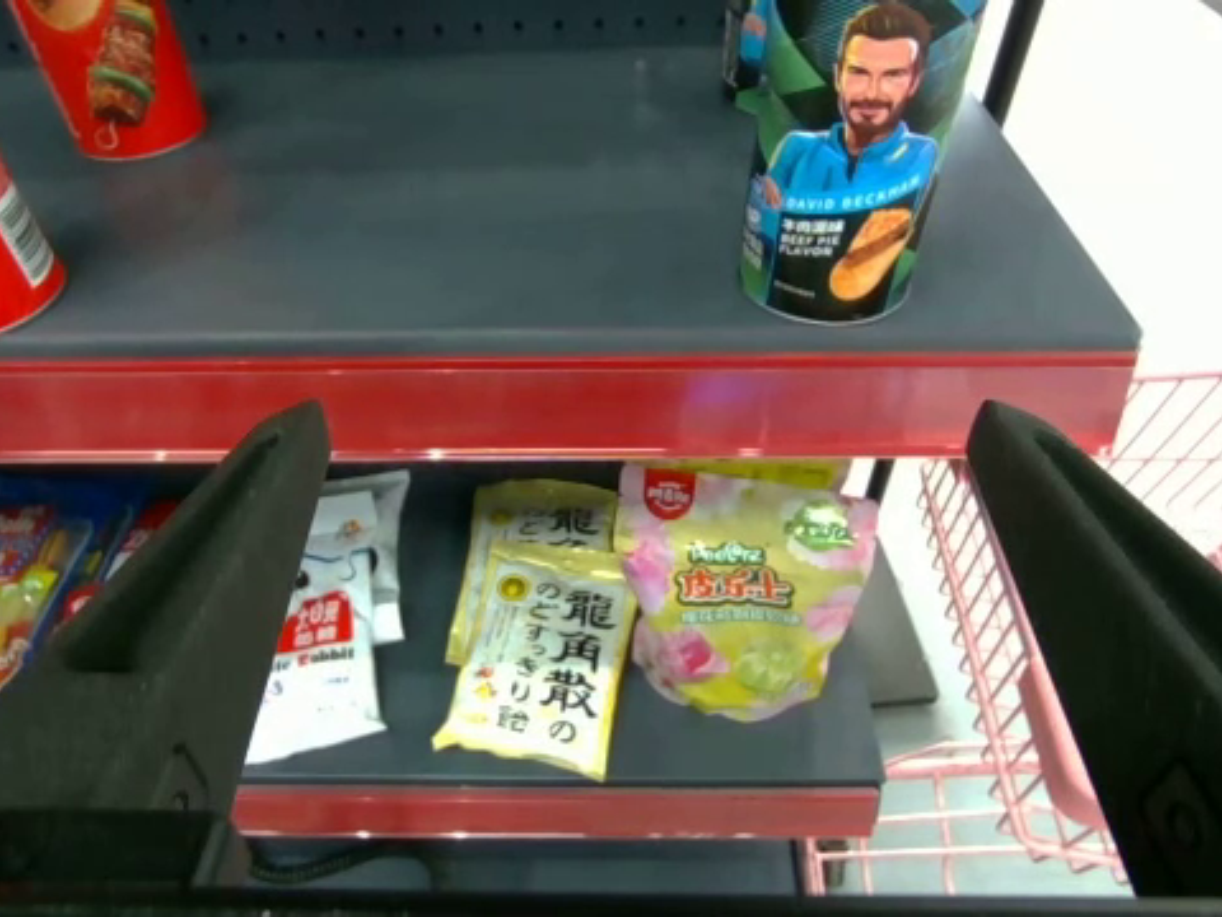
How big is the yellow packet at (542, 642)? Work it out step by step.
Actual size ≈ 18.3 cm
Endpoints: (519, 757), (561, 549)
Size in the image = √((561 - 519)² + (757 - 549)²) = 212 px
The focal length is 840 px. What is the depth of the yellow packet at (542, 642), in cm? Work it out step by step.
Distance from the camera = focal length × actual size / size in the image = 840 × 18.3 / 212 = 72.5 cm
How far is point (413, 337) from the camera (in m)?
0.31
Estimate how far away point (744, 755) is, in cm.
66.5
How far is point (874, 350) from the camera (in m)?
0.31
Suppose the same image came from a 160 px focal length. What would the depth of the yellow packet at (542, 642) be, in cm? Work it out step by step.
Distance from the camera = focal length × actual size / size in the image = 160 × 18.3 / 212 = 13.8 cm
